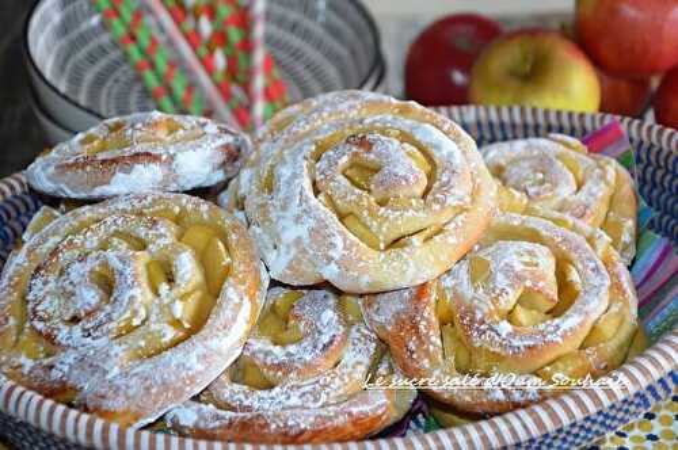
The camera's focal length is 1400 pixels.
Tell me how far into the scene the red apple seen at (534, 73) sits, measured from the camera. In centimeters, please. Answer in JSON.
Answer:
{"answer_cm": 81}
What is the true 3D distance from point (586, 236) to the spiral pastry seen at (514, 313) (centimeters)? Answer in JSON.
Answer:
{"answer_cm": 6}
Tell me the distance between point (586, 50) and the red apple seen at (534, 73). In centimeters, please. Answer in JSON.
Answer:
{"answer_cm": 4}
Which one's further back, point (586, 50) or point (99, 179)? Answer in JSON.
Answer:
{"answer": "point (586, 50)"}
Roughly how far is point (99, 179) from point (327, 176) in the actual scene (centimeters)? Answer in JSON.
Answer:
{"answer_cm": 10}
How far does the camera sit from point (586, 236) (centimeters)? Answer in JSON.
Answer:
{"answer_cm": 60}
